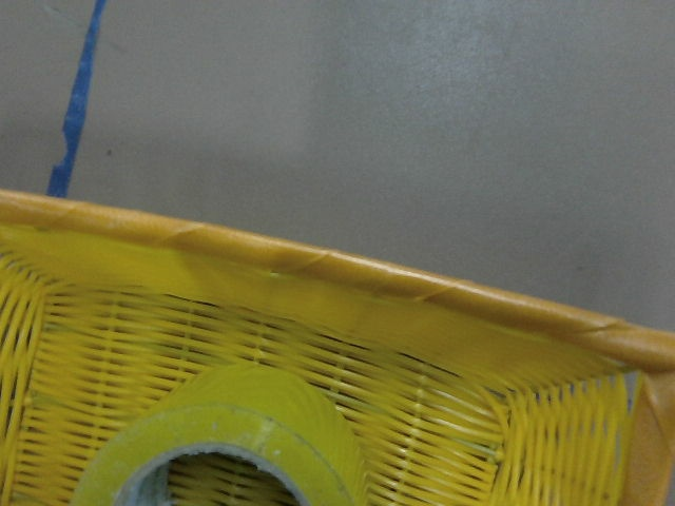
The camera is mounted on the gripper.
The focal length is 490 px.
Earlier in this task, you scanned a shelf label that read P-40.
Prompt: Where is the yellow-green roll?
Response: The roll is in the yellow woven basket.

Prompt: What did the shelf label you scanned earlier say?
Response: The shelf label said P-40.

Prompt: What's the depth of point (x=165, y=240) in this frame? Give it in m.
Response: 0.163 metres

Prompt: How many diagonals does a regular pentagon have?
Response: A regular pentagon has five diagonals.

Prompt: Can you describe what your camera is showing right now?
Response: A yellow woven basket with an orange-yellow rim holds a yellow-green roll of tape, and a strip of blue tape is stuck to the plain grey-brown surface beyond it.

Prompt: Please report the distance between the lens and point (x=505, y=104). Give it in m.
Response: 0.227 metres

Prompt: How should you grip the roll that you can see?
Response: Pinch its ring wall, one finger inside the hole

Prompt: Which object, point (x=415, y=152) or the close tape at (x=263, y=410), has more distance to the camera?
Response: point (x=415, y=152)

